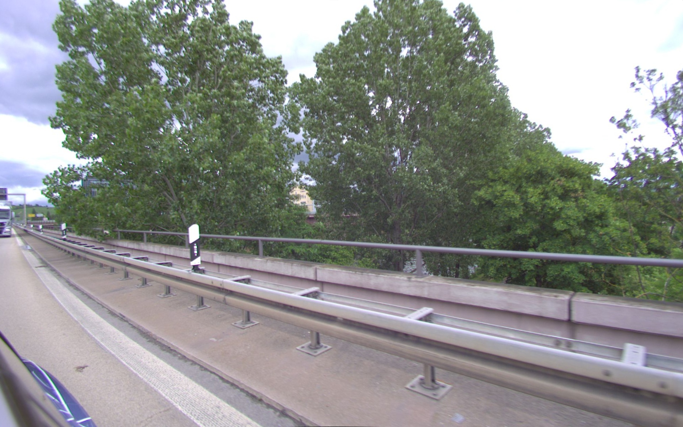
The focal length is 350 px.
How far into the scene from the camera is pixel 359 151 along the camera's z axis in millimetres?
22592

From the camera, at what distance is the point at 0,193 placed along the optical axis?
78423 millimetres

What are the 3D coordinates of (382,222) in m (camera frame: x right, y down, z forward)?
(3.60, 0.82, 27.62)

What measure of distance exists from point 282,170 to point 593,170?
16315 millimetres

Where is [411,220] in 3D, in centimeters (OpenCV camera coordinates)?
(502, 52, 2369)

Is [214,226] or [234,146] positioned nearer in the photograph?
[214,226]

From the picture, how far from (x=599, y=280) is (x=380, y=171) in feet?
43.9

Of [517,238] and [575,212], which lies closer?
[575,212]

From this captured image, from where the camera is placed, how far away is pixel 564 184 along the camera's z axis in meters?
18.0

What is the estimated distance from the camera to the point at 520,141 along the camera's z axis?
44.4 metres

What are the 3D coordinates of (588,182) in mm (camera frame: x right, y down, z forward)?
(14261, -1643, 20032)

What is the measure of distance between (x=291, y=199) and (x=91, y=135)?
11.1 metres

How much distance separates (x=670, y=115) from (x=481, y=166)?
48.1ft

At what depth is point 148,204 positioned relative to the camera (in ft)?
45.3

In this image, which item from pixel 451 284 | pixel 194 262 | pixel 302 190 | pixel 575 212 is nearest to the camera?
pixel 194 262

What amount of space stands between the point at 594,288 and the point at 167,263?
67.9 ft

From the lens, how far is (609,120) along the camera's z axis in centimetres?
894

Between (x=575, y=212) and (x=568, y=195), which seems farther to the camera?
(x=568, y=195)

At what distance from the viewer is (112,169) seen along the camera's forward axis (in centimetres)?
1431

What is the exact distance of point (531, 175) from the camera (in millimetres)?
18978

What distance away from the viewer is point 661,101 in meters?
7.47

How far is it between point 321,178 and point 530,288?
15.2m

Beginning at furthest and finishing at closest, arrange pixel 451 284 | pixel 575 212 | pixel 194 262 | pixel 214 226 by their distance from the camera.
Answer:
pixel 451 284 → pixel 575 212 → pixel 214 226 → pixel 194 262
